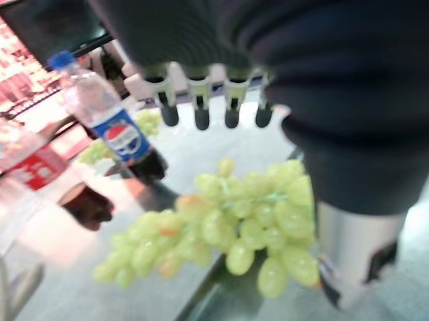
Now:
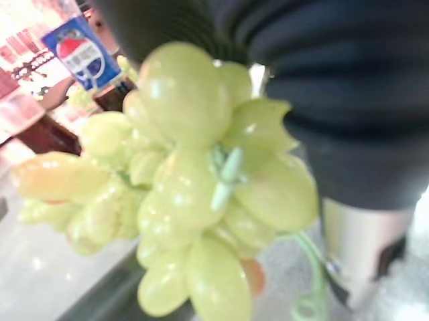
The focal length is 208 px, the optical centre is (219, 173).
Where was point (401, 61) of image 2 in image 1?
on the gripper
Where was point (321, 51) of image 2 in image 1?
on the gripper
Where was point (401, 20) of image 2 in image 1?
on the gripper
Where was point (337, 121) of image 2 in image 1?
on the gripper
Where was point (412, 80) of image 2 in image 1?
on the gripper
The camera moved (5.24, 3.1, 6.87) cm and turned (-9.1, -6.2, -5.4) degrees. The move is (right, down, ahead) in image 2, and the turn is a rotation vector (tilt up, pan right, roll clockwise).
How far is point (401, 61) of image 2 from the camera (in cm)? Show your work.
Match in image 1: it moves with the camera, so can't triangulate
Depth by eye ≈ 4.1 cm
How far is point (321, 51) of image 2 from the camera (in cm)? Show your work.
Match in image 1: it moves with the camera, so can't triangulate
Depth by eye ≈ 4.6 cm
